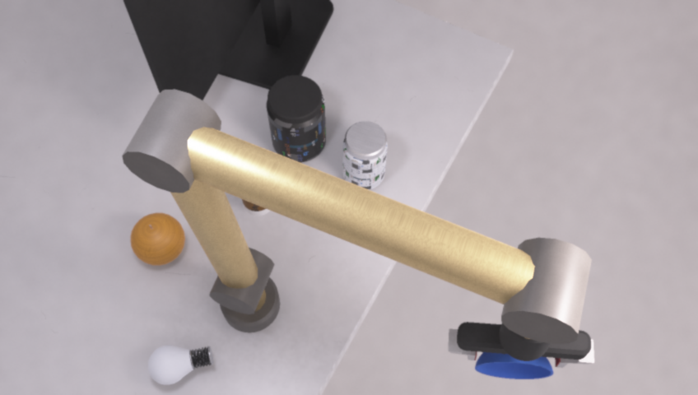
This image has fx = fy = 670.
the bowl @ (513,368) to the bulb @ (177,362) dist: 419 millimeters
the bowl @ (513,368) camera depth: 803 millimeters
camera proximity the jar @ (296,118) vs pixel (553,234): the jar @ (296,118)
